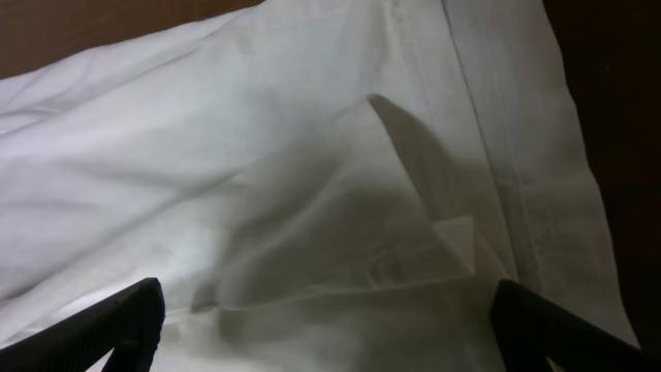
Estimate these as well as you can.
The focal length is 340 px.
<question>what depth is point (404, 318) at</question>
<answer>I'd estimate 10.6 centimetres.</answer>
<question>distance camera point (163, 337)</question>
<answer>It's roughly 13.7 centimetres from the lens.</answer>
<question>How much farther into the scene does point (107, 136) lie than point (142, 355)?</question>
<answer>The gap is 8.5 centimetres.</answer>
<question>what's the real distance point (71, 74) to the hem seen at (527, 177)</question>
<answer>It comes to 23.3 centimetres.</answer>
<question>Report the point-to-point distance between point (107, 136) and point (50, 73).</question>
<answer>6.9 centimetres</answer>
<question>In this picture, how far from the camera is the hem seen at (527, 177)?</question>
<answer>Its depth is about 10.2 centimetres.</answer>
